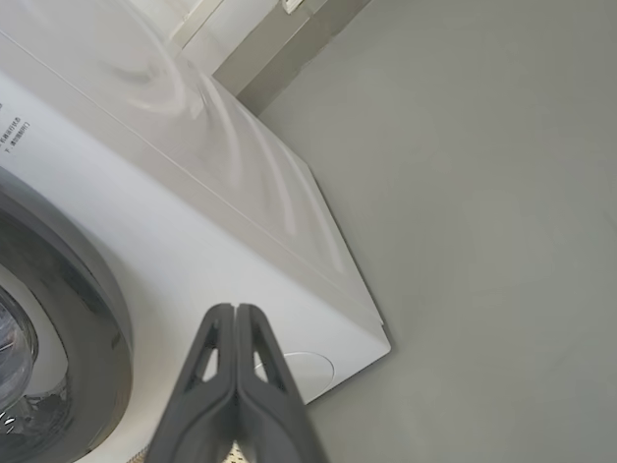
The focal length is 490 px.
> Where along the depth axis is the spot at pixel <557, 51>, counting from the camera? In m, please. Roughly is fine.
About 0.64 metres.
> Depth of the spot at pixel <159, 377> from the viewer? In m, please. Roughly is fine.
About 0.48 metres.
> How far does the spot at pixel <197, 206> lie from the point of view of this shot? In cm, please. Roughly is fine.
About 37 centimetres.
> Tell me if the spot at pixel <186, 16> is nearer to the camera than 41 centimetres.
No.
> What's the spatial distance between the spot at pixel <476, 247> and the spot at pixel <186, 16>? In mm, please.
About 803 millimetres.
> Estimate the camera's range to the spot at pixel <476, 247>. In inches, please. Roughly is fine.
About 22 inches.
